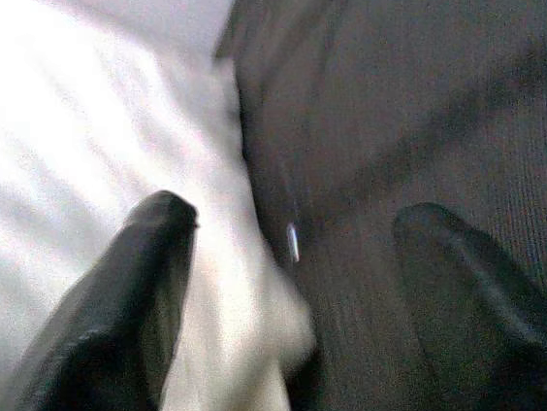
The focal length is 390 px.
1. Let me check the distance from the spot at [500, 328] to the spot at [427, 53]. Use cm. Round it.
Best guess: 14 centimeters.
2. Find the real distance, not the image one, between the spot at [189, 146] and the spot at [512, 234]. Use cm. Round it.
Close to 20 centimeters.
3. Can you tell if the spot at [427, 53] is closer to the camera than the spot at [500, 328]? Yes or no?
No.
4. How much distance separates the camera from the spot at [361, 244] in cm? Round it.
It's about 17 centimeters away.
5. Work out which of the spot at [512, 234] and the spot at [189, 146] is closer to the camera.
The spot at [512, 234] is closer.
